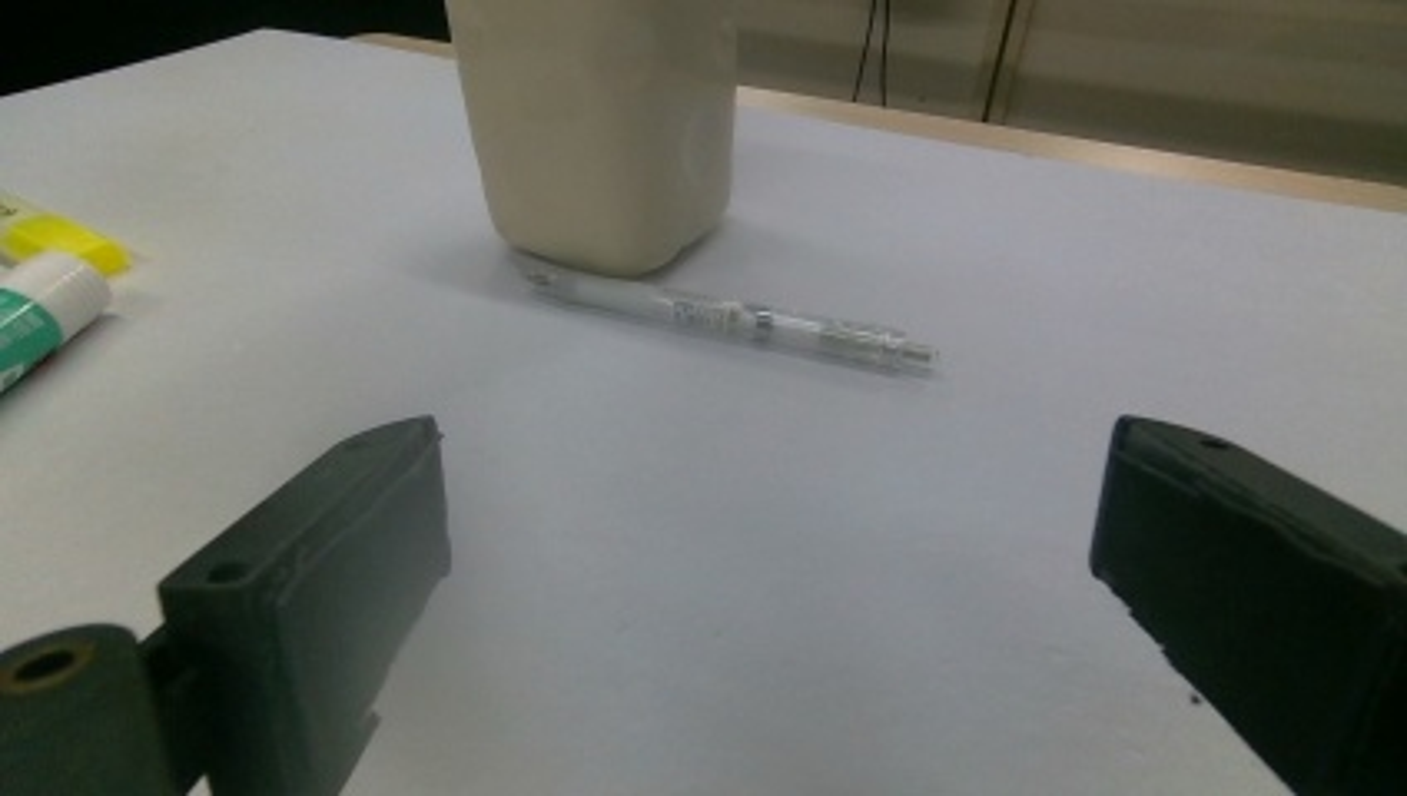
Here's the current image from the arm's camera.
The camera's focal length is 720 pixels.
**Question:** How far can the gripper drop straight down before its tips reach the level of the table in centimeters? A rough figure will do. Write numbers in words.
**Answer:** six centimetres

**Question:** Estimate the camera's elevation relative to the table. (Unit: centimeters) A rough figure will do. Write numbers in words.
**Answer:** fourteen centimetres

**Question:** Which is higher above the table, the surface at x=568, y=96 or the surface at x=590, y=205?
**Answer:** the surface at x=568, y=96

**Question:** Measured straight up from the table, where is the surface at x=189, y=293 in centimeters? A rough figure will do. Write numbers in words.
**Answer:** zero centimetres

